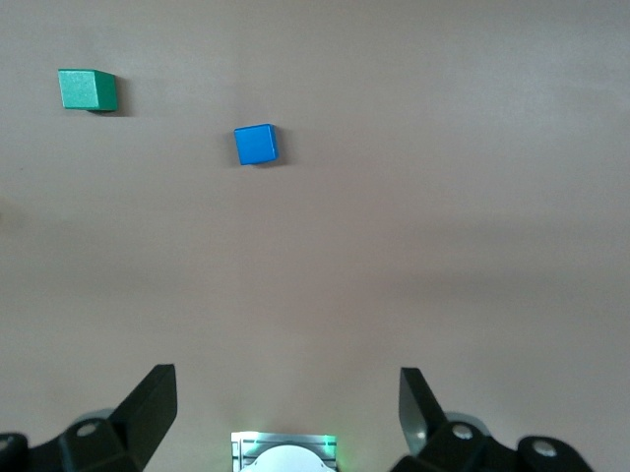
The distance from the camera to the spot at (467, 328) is 64.5 cm.
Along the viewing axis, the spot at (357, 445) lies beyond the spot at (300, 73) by 16.8 cm.
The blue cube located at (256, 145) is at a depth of 52.1 cm.
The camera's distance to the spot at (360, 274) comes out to 61.9 cm.
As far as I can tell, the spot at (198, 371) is 66.4 cm from the camera.
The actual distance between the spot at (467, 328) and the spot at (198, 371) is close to 47.0 cm.
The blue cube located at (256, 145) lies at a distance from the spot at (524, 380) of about 60.9 cm.
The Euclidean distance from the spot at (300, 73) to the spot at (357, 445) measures 65.4 cm.
